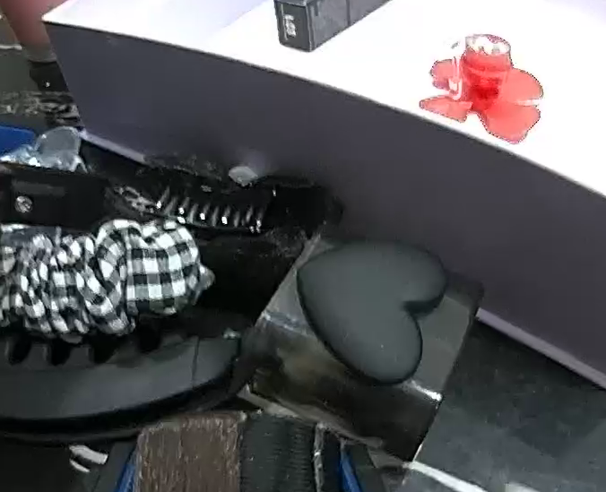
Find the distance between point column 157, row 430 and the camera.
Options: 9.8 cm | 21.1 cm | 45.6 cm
9.8 cm
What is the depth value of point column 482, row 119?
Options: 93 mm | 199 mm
199 mm
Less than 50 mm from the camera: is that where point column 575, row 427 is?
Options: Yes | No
No
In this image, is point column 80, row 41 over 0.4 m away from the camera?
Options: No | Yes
No
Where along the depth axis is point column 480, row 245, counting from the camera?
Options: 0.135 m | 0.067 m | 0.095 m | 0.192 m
0.135 m
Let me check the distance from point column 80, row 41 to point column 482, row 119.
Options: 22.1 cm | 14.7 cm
14.7 cm
